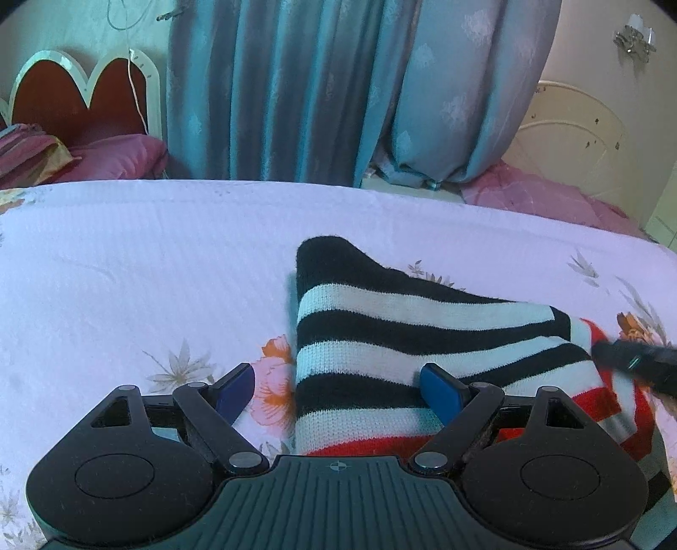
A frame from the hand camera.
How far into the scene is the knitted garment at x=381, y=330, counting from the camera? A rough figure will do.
15 cm
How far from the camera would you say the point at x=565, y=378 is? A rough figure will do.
14 cm
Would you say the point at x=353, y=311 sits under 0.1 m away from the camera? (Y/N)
N
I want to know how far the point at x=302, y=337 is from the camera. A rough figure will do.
14 cm
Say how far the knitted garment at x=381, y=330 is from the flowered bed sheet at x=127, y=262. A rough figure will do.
18 cm
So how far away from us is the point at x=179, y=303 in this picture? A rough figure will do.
18 cm
